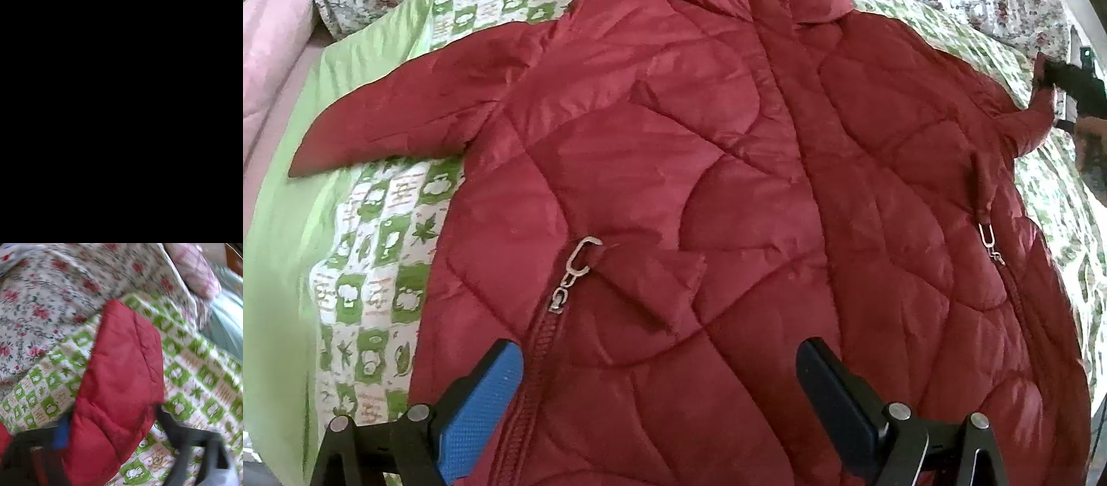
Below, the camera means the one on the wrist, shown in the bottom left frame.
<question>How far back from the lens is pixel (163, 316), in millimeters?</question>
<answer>~194 millimeters</answer>
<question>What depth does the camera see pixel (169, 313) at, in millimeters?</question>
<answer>~195 millimeters</answer>
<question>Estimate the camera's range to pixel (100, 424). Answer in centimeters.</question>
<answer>~8.7 centimeters</answer>
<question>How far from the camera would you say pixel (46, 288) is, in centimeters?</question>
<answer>~18.4 centimeters</answer>
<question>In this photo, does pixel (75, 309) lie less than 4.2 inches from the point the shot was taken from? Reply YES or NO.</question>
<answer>NO</answer>
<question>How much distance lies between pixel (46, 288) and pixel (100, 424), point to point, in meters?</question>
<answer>~0.298 meters</answer>
